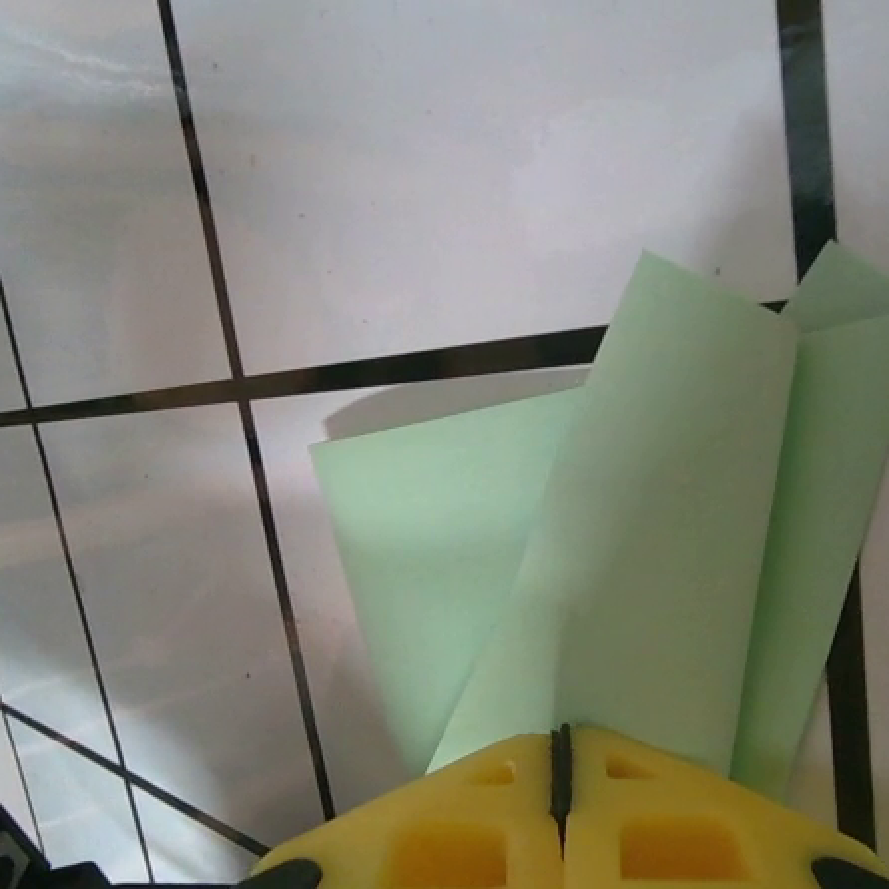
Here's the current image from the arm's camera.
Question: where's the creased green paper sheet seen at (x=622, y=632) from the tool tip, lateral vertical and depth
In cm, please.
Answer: right 0.7 cm, up 1.4 cm, forward 0.9 cm

